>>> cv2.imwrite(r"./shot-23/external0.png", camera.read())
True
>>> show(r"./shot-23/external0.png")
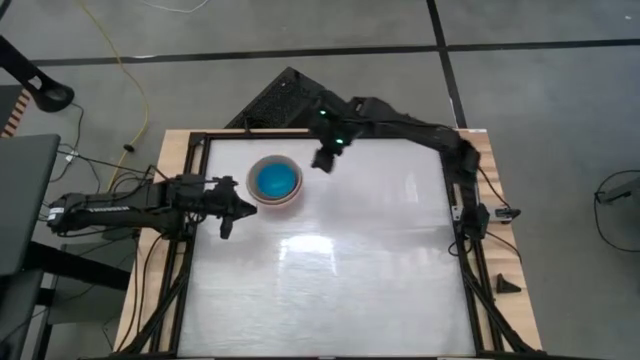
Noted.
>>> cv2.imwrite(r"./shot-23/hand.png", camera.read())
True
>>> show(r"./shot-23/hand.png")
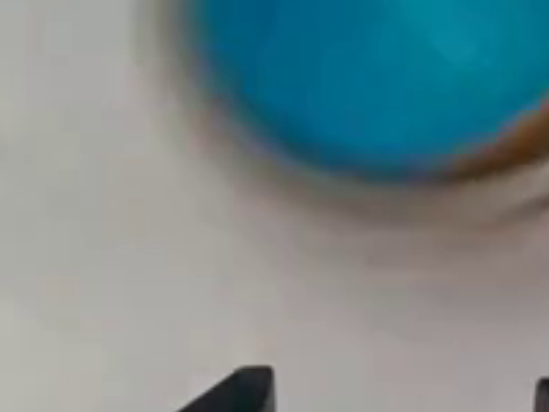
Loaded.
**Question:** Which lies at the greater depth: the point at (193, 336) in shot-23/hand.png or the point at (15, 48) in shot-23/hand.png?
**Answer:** the point at (15, 48) in shot-23/hand.png

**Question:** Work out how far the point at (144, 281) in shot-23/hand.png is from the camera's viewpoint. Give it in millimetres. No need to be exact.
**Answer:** 373 millimetres

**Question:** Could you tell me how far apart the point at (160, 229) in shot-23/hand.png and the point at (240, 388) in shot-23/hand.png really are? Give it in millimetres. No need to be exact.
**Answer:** 283 millimetres

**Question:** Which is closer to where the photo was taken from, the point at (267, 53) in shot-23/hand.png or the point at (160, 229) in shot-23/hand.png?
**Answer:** the point at (267, 53) in shot-23/hand.png

